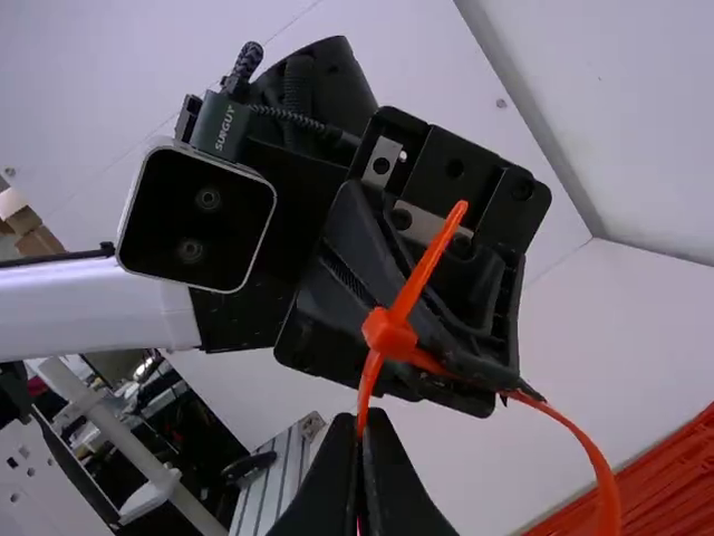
The range from the camera to the surface at <99, 211> is 0.724 m.
Between the surface at <99, 211> and the surface at <675, 437>, the distance is 0.831 m.
The surface at <492, 168> sits 0.149 m from the camera.
The real-world distance between the surface at <492, 168> and the surface at <464, 287> is approximately 0.044 m.
